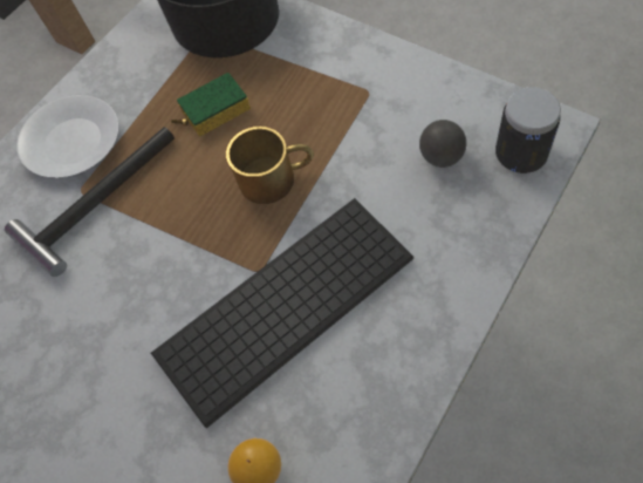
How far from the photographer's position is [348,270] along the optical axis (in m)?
0.912

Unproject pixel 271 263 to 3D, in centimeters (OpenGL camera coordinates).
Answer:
(-7.0, -3.1, -93.1)

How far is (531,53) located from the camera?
6.833 ft

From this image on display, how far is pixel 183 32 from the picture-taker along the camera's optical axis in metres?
1.105

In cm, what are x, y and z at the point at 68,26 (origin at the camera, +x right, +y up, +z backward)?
(-80.9, 69.1, -218.0)

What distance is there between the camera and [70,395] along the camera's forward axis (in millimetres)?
890

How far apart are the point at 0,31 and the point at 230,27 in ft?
5.448

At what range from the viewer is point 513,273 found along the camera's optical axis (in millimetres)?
895

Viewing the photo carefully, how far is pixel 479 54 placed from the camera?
2103 millimetres

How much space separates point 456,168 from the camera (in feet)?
3.232

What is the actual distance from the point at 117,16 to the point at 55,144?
1.443 m

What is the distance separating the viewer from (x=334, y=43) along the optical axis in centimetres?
112.8

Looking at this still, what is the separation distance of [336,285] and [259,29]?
48.8 centimetres

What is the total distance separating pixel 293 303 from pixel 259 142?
0.845ft

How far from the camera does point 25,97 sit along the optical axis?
222.0 centimetres

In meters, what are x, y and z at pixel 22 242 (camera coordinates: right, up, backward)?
(-0.427, -0.001, -0.978)
